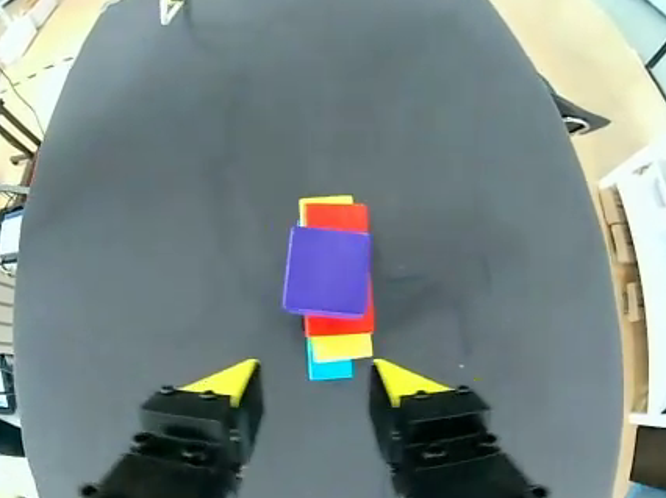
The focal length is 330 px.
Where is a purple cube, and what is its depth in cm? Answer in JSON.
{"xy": [325, 259], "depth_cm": 13.9}
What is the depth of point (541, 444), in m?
0.218
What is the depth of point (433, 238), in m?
0.273
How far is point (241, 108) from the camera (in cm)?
30.9
